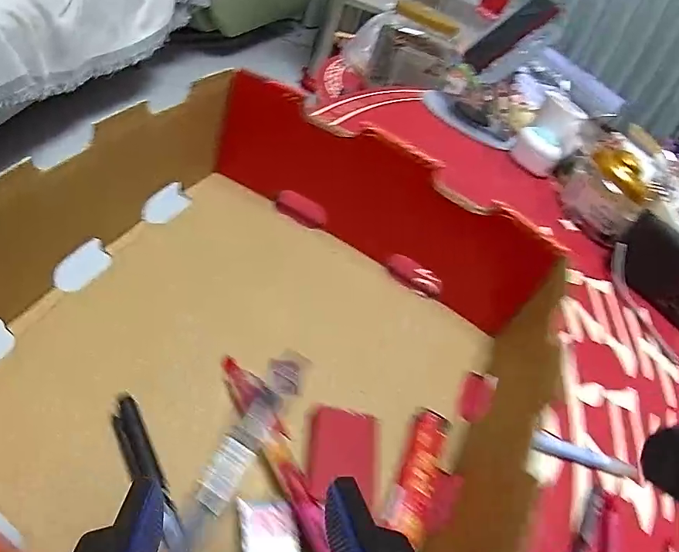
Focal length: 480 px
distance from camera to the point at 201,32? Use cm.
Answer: approximately 159.2 cm
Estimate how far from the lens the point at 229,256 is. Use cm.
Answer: approximately 29.1 cm
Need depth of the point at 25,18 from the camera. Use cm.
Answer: approximately 66.9 cm
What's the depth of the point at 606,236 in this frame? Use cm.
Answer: approximately 51.6 cm
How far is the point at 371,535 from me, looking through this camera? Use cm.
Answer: approximately 8.5 cm
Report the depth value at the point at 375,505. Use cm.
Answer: approximately 20.0 cm
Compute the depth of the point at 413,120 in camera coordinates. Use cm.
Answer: approximately 56.1 cm
